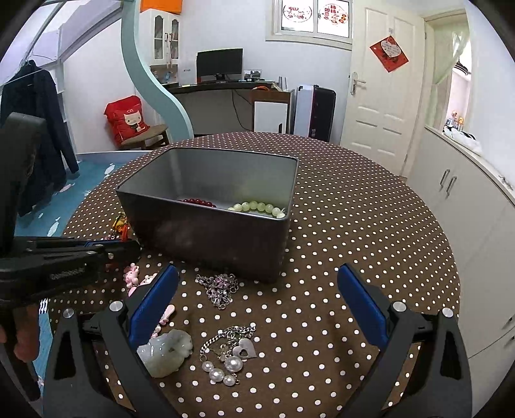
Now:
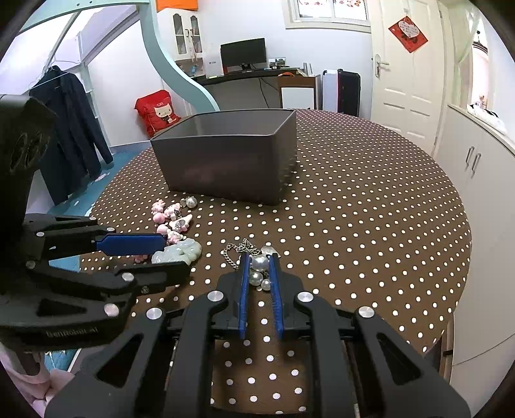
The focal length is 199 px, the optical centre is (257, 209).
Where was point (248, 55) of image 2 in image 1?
[223, 65]
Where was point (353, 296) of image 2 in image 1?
[361, 378]
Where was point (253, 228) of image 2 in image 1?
[252, 314]
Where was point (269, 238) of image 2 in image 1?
[273, 327]
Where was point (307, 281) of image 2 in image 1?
[318, 372]
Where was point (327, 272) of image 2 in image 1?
[336, 359]
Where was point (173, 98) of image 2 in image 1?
[144, 106]
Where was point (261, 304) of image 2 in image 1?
[275, 400]
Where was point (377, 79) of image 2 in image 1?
[351, 96]
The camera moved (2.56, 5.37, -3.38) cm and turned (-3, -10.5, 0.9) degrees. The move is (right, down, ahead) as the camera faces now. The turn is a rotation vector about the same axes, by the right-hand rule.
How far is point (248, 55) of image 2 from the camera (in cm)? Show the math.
In image 1: (223, 65)
Lens distortion: too large to triangulate
Depth by eye: about 164.3 cm
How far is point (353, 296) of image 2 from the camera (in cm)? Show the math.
In image 1: (361, 378)
Lens distortion: too large to triangulate
Depth by eye: about 10.9 cm
